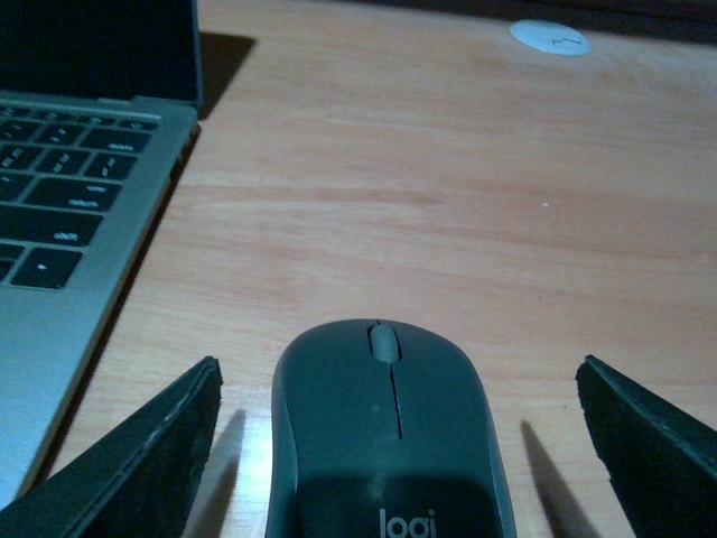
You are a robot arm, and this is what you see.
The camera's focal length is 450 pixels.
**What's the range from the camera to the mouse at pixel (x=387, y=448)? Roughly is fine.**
Roughly 10 centimeters from the viewpoint.

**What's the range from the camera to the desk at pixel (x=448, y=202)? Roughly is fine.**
Roughly 22 centimeters from the viewpoint.

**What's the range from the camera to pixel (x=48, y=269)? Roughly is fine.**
Roughly 15 centimeters from the viewpoint.

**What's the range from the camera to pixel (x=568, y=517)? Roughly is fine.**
Roughly 13 centimeters from the viewpoint.

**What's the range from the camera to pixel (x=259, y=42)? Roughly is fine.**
Roughly 34 centimeters from the viewpoint.

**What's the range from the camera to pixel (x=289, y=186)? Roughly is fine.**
Roughly 22 centimeters from the viewpoint.

